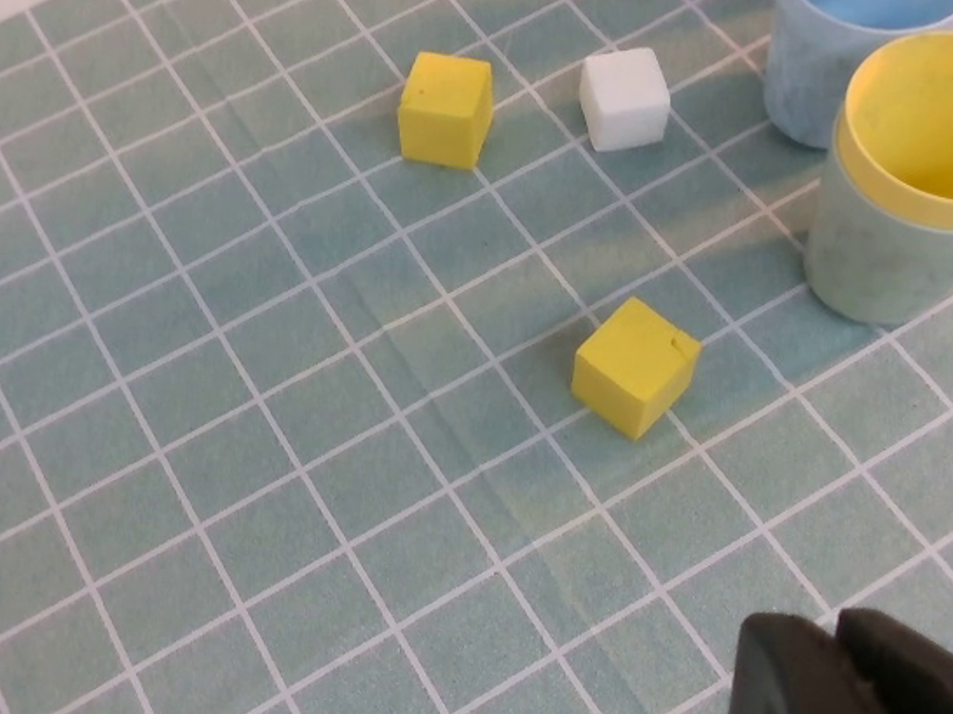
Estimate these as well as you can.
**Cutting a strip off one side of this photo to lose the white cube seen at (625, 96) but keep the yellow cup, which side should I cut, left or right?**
Left

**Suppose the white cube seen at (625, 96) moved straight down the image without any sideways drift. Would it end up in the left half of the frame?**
No

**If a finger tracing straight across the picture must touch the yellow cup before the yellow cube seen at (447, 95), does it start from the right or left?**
Right

